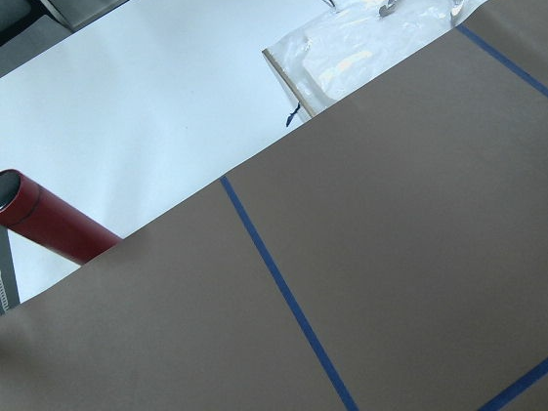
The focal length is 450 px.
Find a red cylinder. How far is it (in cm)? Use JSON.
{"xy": [33, 213], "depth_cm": 55.7}
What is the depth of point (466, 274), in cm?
48.5
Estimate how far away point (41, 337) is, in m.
0.572
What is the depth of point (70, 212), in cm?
61.6
